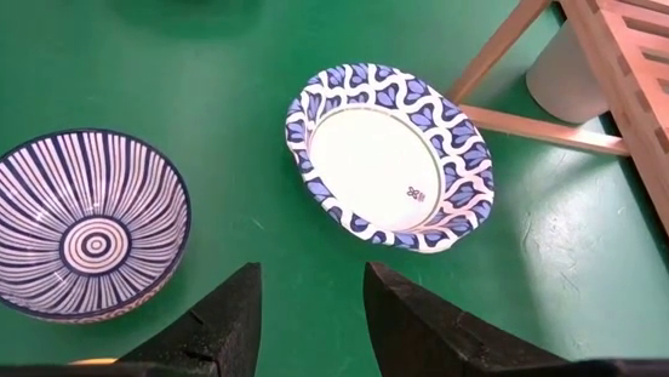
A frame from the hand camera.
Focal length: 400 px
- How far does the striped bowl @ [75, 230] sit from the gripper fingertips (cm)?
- approx. 21.7 centimeters
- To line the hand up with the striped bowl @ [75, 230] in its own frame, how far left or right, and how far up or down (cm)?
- left by 15.2 centimeters, then down by 4.4 centimeters
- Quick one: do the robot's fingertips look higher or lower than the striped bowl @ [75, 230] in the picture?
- lower
